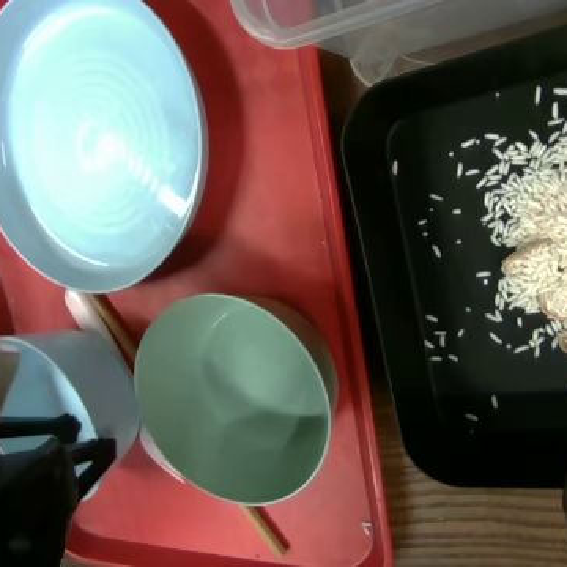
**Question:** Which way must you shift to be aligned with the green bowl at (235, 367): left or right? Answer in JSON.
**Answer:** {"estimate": "left"}

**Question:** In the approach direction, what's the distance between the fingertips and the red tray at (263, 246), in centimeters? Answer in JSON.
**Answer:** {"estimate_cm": 20.5}

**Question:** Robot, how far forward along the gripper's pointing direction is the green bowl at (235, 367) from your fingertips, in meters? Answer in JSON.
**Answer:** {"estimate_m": 0.194}

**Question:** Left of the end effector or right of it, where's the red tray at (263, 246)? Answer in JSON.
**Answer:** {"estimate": "left"}

